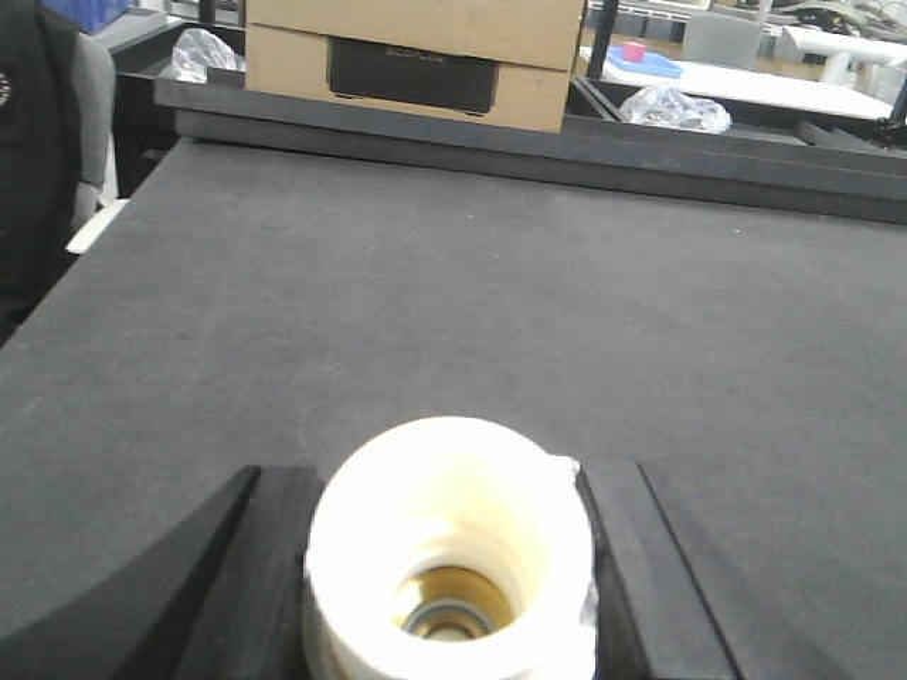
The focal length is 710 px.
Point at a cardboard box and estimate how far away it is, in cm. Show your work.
Location: (489, 63)
Endpoints: (248, 65), (571, 65)
Apparent size = 571 - 248 = 323 px
Actual size: about 48.2 cm
Depth = focal length * actual size / apparent size = 710 * 48.2 / 323 = 106.0 cm
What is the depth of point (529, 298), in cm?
76.2
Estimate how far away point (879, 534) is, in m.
0.490
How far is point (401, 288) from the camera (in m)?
0.735
